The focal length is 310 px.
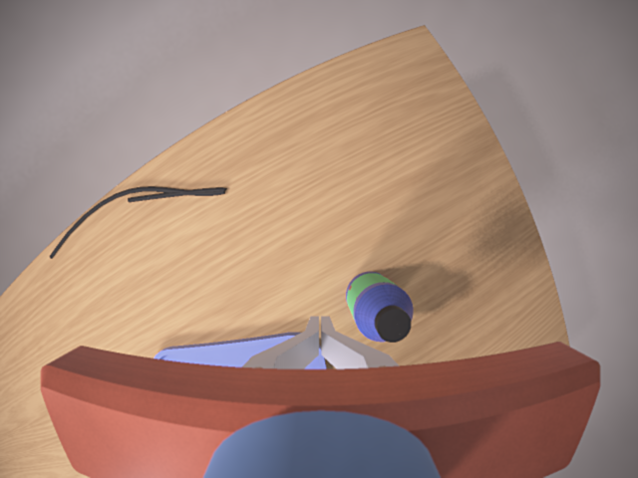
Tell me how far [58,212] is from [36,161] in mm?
323

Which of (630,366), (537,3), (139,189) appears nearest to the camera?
(139,189)

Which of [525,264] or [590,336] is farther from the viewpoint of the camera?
[590,336]

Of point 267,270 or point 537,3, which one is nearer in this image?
point 267,270

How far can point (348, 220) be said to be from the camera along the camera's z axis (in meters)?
0.367

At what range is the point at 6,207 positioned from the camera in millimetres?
1019

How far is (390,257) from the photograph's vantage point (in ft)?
1.213

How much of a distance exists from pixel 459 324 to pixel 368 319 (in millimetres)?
182

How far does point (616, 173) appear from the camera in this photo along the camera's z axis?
3.471 feet

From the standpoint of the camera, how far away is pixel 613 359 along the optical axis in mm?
1101

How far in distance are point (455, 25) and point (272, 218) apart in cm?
127.8

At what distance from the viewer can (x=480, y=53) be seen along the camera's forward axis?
102.7 centimetres

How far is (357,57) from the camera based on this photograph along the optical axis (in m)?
0.359

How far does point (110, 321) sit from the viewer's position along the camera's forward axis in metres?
0.368

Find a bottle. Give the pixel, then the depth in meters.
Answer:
[379, 308], 0.264 meters

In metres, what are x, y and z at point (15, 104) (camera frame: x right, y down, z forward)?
(-1.663, -0.740, 0.996)

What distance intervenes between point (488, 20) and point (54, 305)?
5.782 ft

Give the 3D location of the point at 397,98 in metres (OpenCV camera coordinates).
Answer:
(0.100, -0.181, 0.362)
